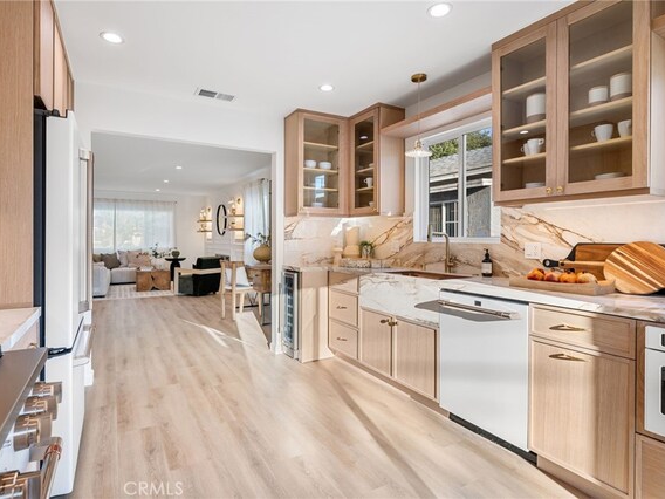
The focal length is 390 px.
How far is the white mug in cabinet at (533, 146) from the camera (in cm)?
239.2
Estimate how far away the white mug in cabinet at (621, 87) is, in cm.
199.8
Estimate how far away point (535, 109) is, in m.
2.367
